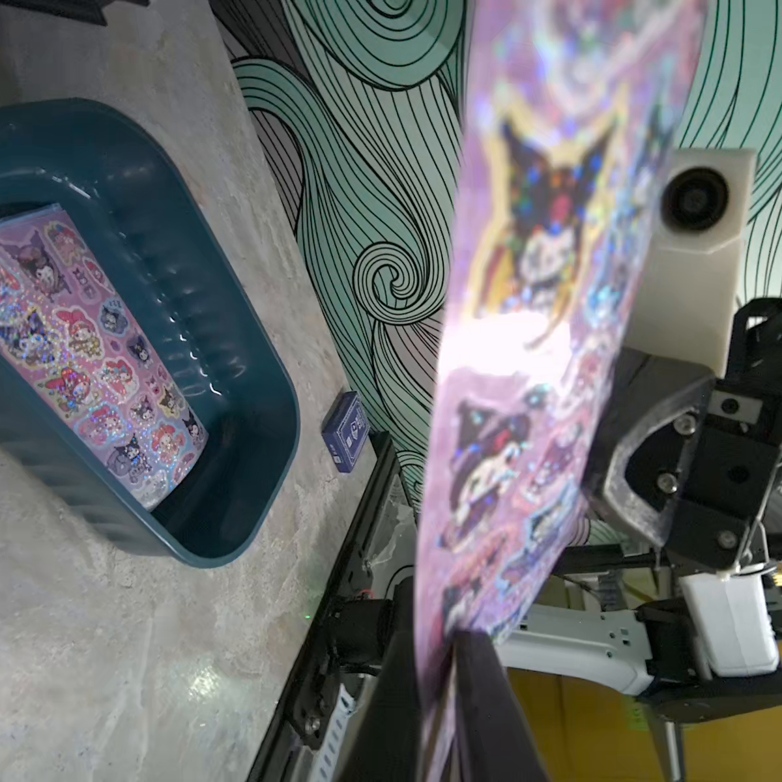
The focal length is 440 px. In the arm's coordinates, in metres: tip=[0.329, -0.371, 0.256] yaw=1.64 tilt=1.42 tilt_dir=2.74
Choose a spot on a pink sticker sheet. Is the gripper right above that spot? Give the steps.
Pink sticker sheet: pixel (16, 270)
Where the gripper would land: (441, 646)
Error right in the picture ≈ -0.029 m
Error up in the picture ≈ 0.174 m
Picture right, in the arm's axes = (cos(yaw), sin(yaw)) = (cos(1.64), sin(1.64)) = (-0.069, 0.998)
Picture up, in the arm's axes = (-sin(yaw), cos(yaw)) = (-0.998, -0.069)
Move = error right × picture right + error up × picture up = -0.029 × (-0.069, 0.998) + 0.174 × (-0.998, -0.069) = (-0.172, -0.041) m
Goal = tip + move = (0.329, -0.371) + (-0.172, -0.041) = (0.157, -0.412) m
Distance to move = √((-0.172)² + (-0.041)²) = 0.177 m
Lined up (within 0.02 m)? 0.177 ≥ 0.02, so no
